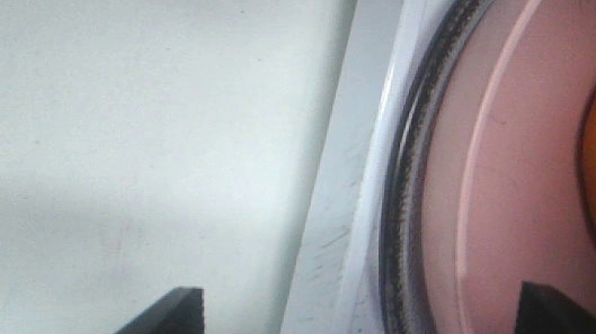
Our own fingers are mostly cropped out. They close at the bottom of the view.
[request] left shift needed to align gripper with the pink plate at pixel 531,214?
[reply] no
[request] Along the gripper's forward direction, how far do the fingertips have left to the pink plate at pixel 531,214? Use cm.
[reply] Approximately 8.7 centimetres.
